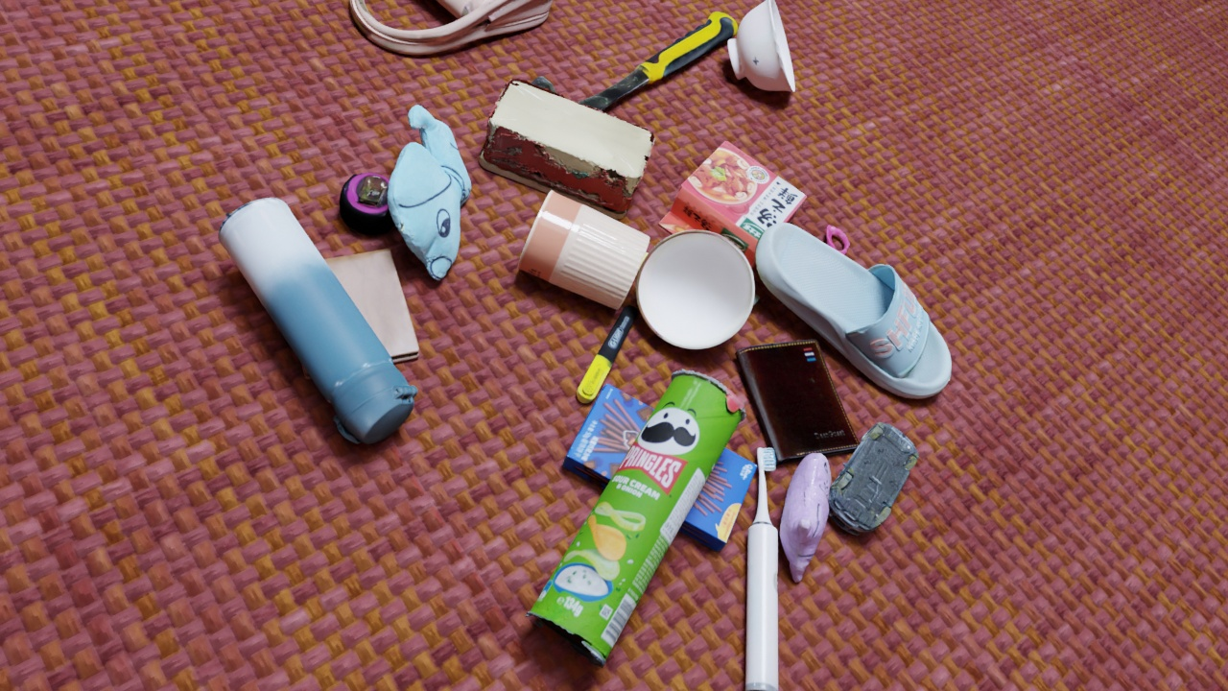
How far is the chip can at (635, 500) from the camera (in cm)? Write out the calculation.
Edges: (720, 383), (567, 637)
True size across the view ≈ 23.6 cm
Apparent size = √((720 − 567)² + (637 − 383)²) = 297 px
Focal length ≈ 880 px
Distance from the camera = focal length × true size / apparent size = 880 × 23.6 / 297 = 69.9 cm
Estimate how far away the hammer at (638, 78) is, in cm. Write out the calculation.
Edges: (548, 91), (737, 22)
True size across the view ≈ 24.1 cm
Apparent size = √((737 − 548)² + (91 − 22)²) = 201 px
Distance from the camera = focal length × true size / apparent size = 880 × 24.1 / 201 = 105.5 cm
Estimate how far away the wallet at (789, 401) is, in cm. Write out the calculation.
Edges: (780, 342), (827, 455)
True size across the view ≈ 12.0 cm
Apparent size = √((827 − 780)² + (455 − 342)²) = 122 px
Distance from the camera = focal length × true size / apparent size = 880 × 12.0 / 122 = 86.6 cm
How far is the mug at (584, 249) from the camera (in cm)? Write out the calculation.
Edges: (531, 227), (637, 274)
True size across the view ≈ 11.4 cm
Apparent size = √((637 − 531)² + (274 − 227)²) = 116 px
Distance from the camera = focal length × true size / apparent size = 880 × 11.4 / 116 = 86.5 cm
